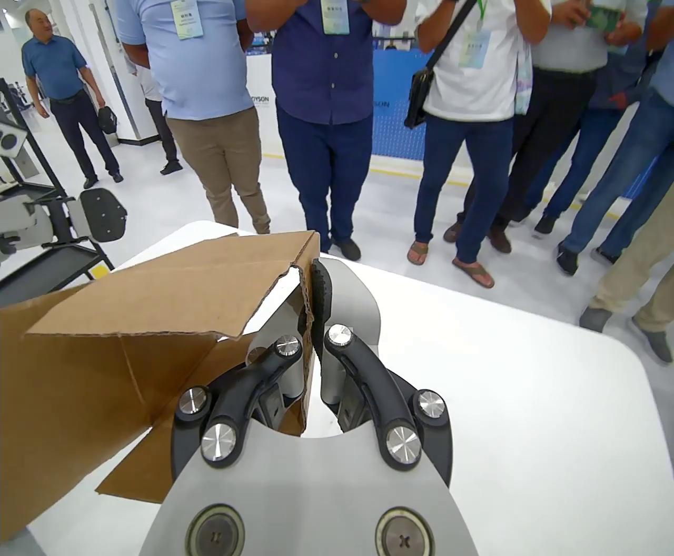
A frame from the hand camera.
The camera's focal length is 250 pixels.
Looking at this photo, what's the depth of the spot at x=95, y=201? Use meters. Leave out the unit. 0.265
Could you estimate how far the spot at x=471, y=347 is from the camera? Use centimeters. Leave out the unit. 39.0
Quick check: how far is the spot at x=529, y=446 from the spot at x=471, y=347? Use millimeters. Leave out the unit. 141
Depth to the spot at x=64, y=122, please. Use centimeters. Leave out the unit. 220.3
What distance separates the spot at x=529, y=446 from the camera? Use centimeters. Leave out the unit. 28.3
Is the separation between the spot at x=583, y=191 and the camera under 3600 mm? Yes
